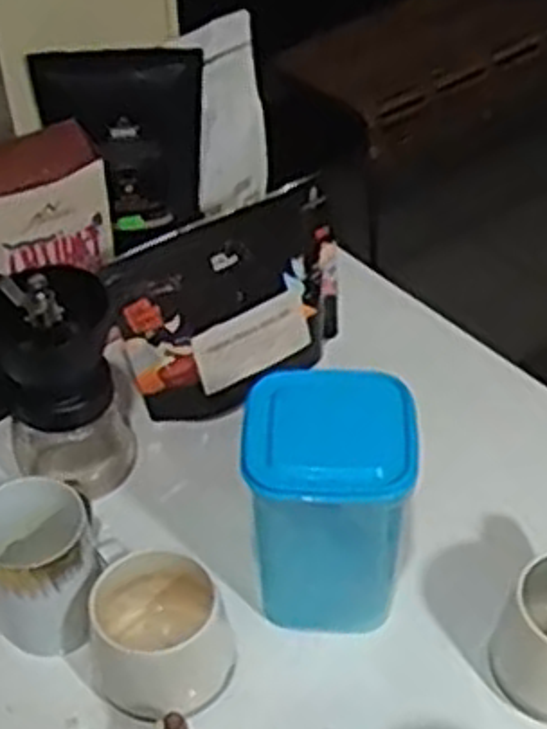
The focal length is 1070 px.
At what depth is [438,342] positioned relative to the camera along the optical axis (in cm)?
80.6

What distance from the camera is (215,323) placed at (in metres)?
0.805

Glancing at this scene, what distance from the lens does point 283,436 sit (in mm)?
619

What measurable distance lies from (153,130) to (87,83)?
0.070m

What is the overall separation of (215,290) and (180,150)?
16.8cm

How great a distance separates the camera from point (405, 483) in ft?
1.937

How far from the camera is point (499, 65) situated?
2.385m

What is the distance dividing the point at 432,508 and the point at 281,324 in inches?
7.39

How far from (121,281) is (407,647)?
12.57 inches

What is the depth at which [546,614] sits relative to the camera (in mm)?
680

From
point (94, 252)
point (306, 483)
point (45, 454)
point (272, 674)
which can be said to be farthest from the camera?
point (94, 252)

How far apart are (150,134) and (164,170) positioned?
35mm

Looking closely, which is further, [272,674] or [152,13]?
[152,13]

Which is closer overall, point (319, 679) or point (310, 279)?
point (319, 679)

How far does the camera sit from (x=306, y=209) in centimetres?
83.2

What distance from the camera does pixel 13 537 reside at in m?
0.676

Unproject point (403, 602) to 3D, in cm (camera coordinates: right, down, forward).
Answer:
(8.6, 15.8, 71.2)

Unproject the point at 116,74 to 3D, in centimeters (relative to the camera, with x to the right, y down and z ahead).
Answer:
(-12.4, -22.5, 84.5)

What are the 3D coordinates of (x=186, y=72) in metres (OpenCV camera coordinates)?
(-0.071, -0.230, 0.865)

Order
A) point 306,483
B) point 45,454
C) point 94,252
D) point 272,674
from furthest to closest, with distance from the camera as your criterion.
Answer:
point 94,252 → point 45,454 → point 272,674 → point 306,483

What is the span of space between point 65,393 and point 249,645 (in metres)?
0.205

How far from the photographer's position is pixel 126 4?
2.914 feet
